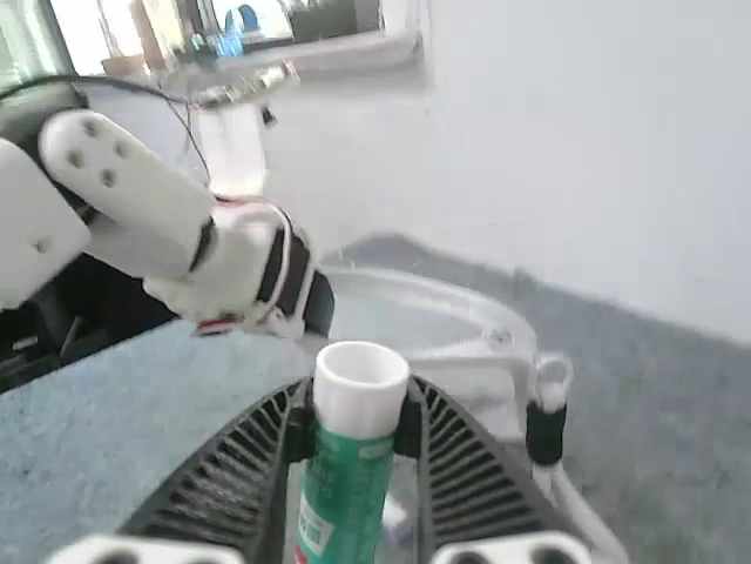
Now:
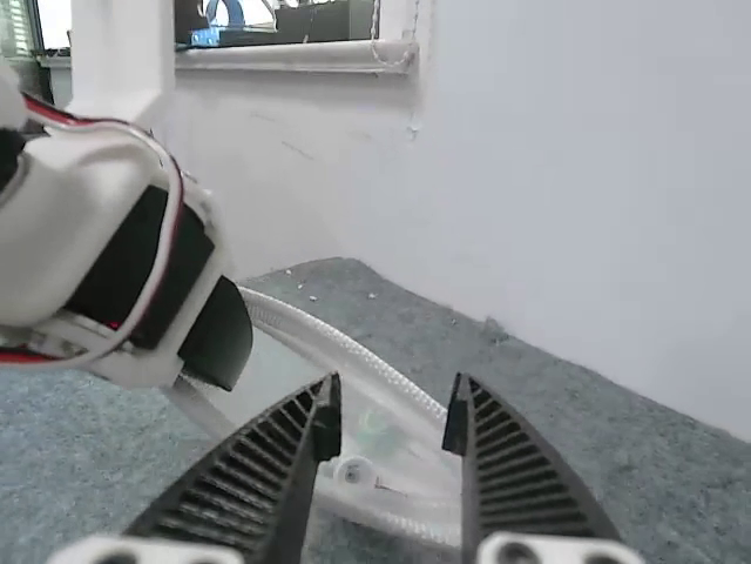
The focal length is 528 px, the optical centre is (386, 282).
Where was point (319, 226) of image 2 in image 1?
[358, 206]
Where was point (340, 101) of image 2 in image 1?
[360, 92]
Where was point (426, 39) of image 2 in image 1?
[427, 25]
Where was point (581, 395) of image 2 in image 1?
[600, 322]
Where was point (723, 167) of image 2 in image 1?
[695, 111]
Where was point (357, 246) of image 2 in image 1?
[394, 219]
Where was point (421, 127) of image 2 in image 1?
[435, 106]
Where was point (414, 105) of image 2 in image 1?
[425, 87]
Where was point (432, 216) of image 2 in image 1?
[456, 185]
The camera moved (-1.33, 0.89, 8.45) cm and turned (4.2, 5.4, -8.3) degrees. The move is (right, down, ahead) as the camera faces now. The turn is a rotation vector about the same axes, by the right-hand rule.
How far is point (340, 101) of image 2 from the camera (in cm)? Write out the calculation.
Same point in image 1: (360, 92)
Lens distortion: small
With the camera's turn undone = (360, 92) rotated by (-4.2, -5.4, 8.3) degrees = (336, 128)
Disparity in y = 128 - 101 = 27 px
Pixels from centre = 128 - 282 = -154 px
Depth = (focal length * move down - pixels from centre * move ahead) / disparity = (528 * 0.89 - (-154) * 8.45) / 27 = (469.92 - (-1301.3)) / 27 = 1771.22 / 27 = 65.6 cm
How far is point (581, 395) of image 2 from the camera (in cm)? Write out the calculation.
Same point in image 1: (600, 322)
Lens distortion: small
With the camera's turn undone = (600, 322) rotated by (-4.2, -5.4, 8.3) degrees = (536, 386)
Disparity in x = 536 - 581 = -45 px
Pixels from centre = 536 - 386 = 150 px
Depth = (focal length * move right - pixels from centre * move ahead) / disparity = (528 * (-1.33) - 150 * 8.45) / (-45) = (-702.24 - 1267.5) / (-45) = -1969.74 / (-45) = 43.8 cm
